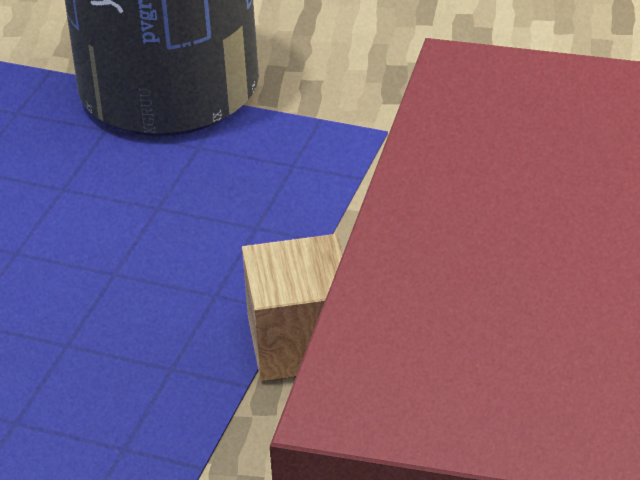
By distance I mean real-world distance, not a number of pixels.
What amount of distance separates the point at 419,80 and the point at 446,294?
0.353ft

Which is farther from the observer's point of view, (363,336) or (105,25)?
(105,25)

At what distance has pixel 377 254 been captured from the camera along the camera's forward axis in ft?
1.89

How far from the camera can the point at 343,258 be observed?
1.885 ft

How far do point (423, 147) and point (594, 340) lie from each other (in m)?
0.10

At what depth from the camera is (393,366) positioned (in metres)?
0.54

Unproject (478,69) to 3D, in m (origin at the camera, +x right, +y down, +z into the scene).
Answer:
(0.053, -0.057, 0.647)

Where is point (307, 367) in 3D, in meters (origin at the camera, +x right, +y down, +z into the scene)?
(-0.003, 0.035, 0.539)

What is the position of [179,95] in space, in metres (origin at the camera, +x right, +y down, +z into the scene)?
(-0.056, -0.057, 0.767)

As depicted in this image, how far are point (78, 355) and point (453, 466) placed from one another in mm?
217

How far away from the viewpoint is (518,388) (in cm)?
53.0

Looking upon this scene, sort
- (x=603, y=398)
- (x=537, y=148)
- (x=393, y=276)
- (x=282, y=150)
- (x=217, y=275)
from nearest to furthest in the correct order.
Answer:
1. (x=603, y=398)
2. (x=393, y=276)
3. (x=537, y=148)
4. (x=217, y=275)
5. (x=282, y=150)

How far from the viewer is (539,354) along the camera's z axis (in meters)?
0.54

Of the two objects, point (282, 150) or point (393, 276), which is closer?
point (393, 276)

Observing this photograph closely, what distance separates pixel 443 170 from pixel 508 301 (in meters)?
0.06

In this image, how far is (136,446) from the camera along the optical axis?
652 mm

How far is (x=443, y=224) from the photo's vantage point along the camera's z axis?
58.5cm

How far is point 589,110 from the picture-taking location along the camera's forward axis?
24.66 inches

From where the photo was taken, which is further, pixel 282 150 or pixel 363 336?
pixel 282 150

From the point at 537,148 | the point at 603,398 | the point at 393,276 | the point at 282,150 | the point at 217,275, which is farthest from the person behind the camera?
the point at 282,150

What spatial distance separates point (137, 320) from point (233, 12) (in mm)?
136

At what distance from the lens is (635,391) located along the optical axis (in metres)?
0.53

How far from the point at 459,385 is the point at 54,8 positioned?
0.40m
